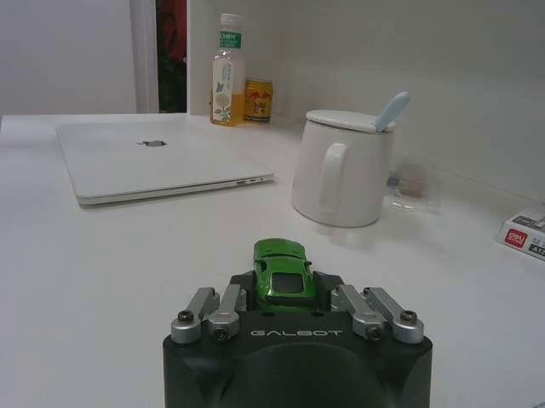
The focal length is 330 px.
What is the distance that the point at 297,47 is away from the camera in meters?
0.77

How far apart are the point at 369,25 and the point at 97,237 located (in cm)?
59.0

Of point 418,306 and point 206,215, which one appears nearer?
point 418,306

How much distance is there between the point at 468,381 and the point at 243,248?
165 millimetres

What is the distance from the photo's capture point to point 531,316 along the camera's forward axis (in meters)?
0.22

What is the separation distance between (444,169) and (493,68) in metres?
0.16

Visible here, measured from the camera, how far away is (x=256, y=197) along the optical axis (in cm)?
36.0

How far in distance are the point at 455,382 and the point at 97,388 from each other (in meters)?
0.17

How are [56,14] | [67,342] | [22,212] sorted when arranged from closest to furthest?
[67,342] < [22,212] < [56,14]

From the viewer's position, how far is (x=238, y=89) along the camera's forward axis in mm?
660

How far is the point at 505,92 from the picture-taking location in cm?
44.8

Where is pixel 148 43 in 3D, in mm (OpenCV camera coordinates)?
(-687, -931, 1894)

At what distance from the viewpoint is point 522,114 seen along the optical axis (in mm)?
436

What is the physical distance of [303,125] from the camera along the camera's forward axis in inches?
30.32

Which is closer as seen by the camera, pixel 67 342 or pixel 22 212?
pixel 67 342

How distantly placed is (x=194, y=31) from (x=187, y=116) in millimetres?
173

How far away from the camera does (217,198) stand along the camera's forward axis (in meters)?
0.35

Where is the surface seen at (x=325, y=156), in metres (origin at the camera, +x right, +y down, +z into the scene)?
(0.046, -0.040, 0.269)

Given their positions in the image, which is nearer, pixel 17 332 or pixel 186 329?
pixel 186 329

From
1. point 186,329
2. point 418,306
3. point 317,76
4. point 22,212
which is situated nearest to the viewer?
point 186,329

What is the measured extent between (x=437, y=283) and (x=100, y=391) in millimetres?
225

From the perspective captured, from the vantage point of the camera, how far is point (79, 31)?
5.619 feet

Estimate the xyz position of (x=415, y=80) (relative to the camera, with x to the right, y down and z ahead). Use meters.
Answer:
(0.244, -0.209, 0.550)
